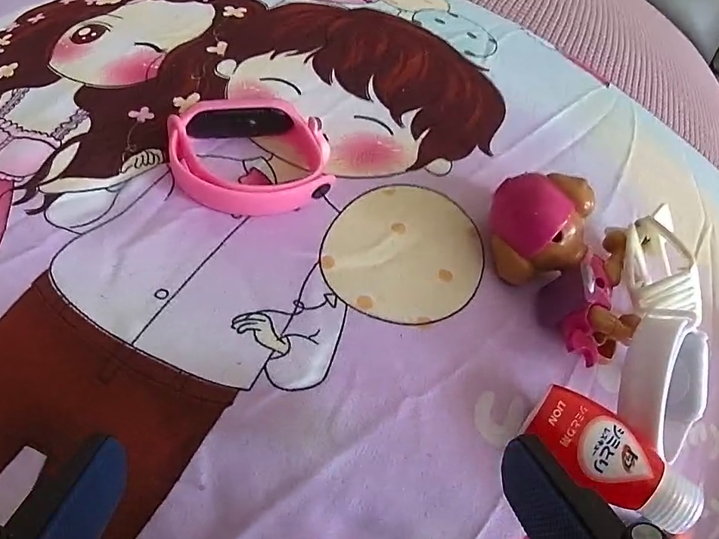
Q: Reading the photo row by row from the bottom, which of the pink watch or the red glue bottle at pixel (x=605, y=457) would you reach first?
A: the red glue bottle
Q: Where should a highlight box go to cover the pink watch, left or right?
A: left
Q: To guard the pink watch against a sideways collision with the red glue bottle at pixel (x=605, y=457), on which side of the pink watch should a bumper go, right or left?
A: right
